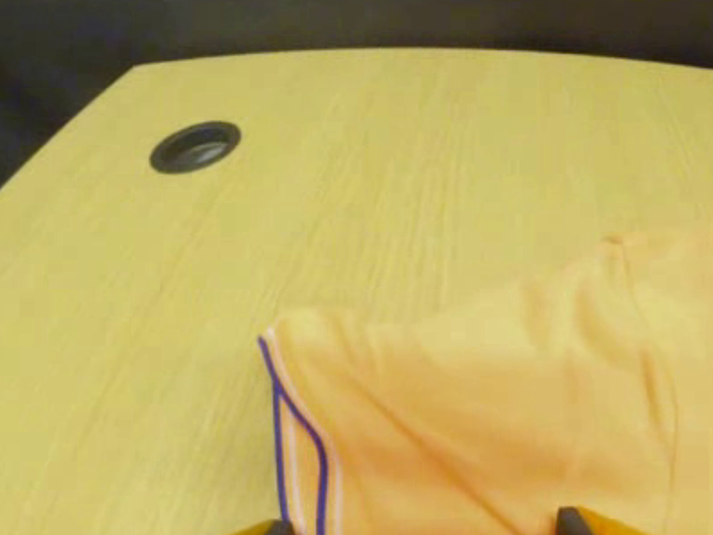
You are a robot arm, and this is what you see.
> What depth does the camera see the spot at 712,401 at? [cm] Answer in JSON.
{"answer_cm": 16.4}
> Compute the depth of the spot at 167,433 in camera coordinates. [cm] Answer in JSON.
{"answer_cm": 18.9}
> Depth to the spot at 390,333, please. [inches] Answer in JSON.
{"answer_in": 8.1}
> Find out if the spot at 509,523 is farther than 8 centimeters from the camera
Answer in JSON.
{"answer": true}
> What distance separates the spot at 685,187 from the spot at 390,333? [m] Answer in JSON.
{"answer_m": 0.177}
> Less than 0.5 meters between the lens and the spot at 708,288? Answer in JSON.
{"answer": true}
